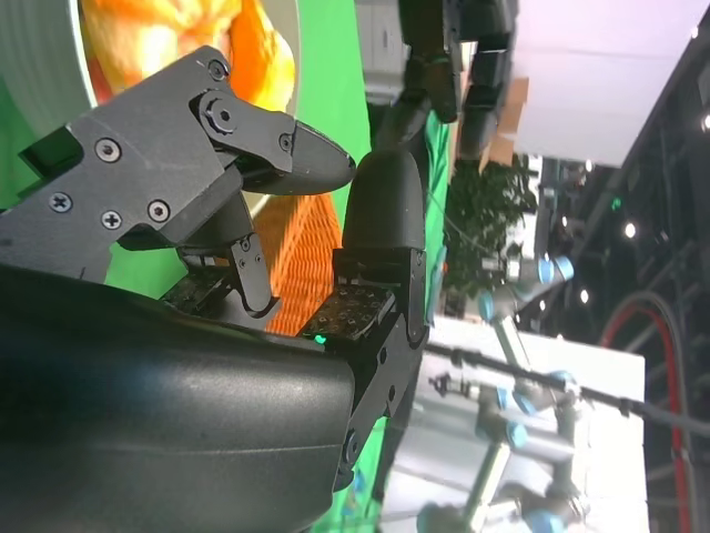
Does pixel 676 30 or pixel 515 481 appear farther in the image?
pixel 676 30

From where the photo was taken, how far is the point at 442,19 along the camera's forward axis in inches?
11.80

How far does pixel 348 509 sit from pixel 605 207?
5.587 meters

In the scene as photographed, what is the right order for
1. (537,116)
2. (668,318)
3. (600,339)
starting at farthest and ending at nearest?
(600,339) → (668,318) → (537,116)

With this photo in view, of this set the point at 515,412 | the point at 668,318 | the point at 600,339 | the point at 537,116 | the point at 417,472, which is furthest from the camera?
the point at 600,339

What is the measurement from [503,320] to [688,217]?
11.624ft

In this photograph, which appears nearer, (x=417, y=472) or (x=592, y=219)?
(x=417, y=472)

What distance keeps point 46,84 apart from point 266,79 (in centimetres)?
11.2

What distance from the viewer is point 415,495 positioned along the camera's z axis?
175.7cm

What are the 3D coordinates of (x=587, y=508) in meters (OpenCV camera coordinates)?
(0.778, 0.831, 1.461)

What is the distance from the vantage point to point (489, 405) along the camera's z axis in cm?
146.7

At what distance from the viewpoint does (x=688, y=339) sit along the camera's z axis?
12.479ft

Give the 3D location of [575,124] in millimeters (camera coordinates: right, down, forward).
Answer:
(1212, -794, 2415)

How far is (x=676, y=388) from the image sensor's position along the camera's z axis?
3.802 meters

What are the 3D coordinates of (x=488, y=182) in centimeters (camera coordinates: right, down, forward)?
(121.6, -78.7, 409.0)

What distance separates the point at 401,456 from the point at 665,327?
369.6 centimetres

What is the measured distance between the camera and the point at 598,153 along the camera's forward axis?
254.9 cm

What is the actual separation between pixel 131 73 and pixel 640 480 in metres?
2.138

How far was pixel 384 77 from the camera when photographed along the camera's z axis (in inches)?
84.71

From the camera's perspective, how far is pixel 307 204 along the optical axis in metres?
0.382

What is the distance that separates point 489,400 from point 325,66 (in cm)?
124.9

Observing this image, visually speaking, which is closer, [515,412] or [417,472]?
[515,412]

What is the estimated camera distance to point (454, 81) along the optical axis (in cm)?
32.3
